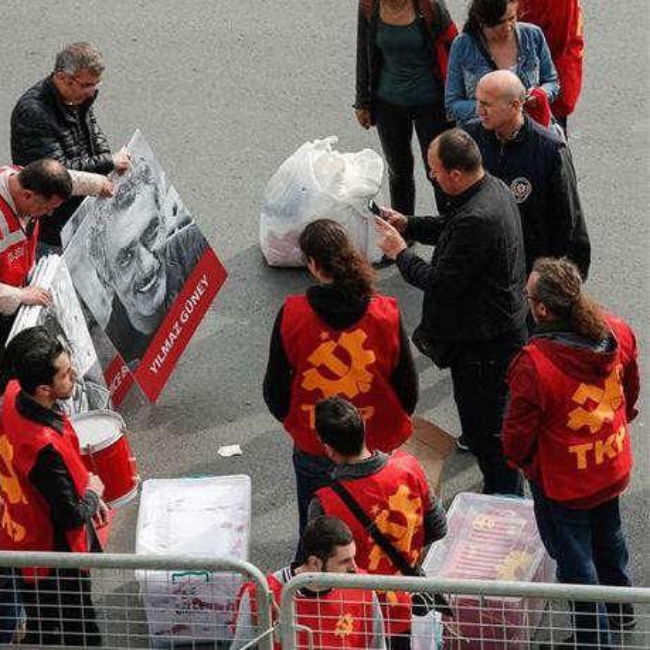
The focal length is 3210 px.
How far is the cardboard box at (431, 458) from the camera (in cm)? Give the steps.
Opposite edges: (418, 416), (439, 495)
Physical size ≈ 36.7 cm
Size in the image = sqrt((439 - 418)^2 + (495 - 416)^2) = 82 px
Distance from the camera = focal length * physical size / size in the image = 3210 * 36.7 / 82 = 1436.7 cm
